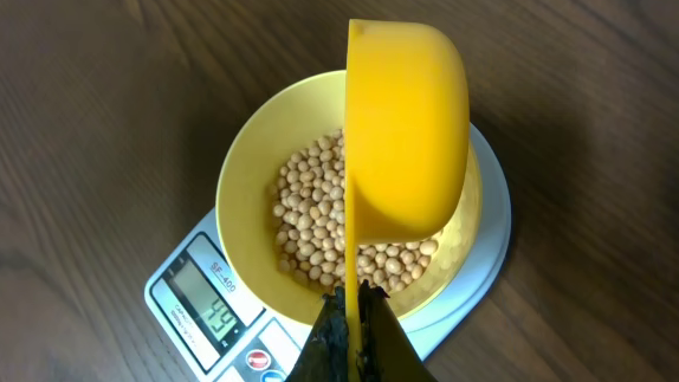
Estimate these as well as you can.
For my depth test, please say which of the scoop seen at (407, 130) and the beans seen at (306, 220) is the farther object. Answer: The beans
Can you tell how far the bowl seen at (249, 214) is from the camera? Answer: 19.3 centimeters
Is it more than 50 centimeters from the camera to the surface at (65, 276)? True or false? Answer: False
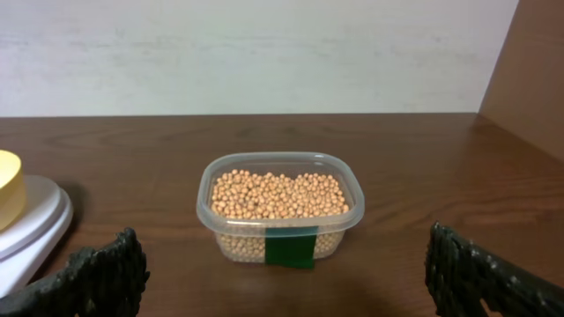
For my depth test, please say which of the beans seen at (278, 194) and the surface at (85, 77) is the farther object. Answer: The surface at (85, 77)
Can you tell how far the surface at (161, 184) is from the camera? Answer: 40.6 centimeters
Is it more than 100 centimeters from the camera to the surface at (498, 114)? True or false? Answer: False
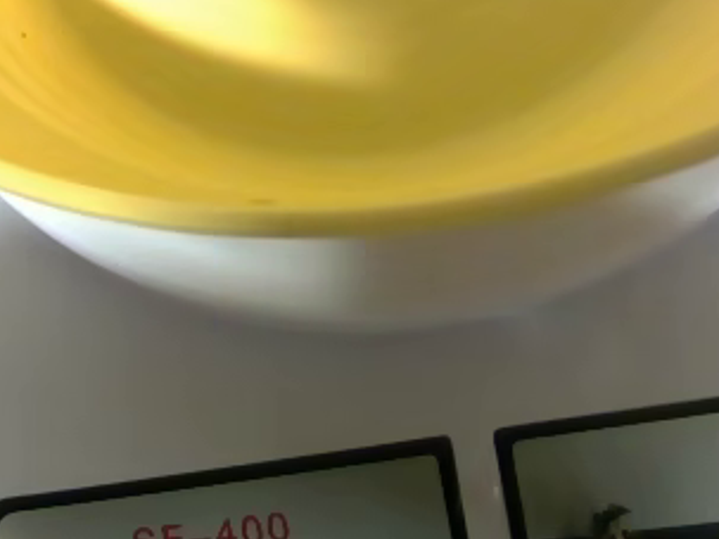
For my depth test, please say which of the surface at (354, 385) and the surface at (5, 188) is the farther object. Answer: The surface at (354, 385)
Can you tell how far the surface at (60, 286) is from the camera? Answer: 10.6 centimeters
Is it more than 5.3 centimeters from the camera to the surface at (601, 525)? True or false? Answer: True
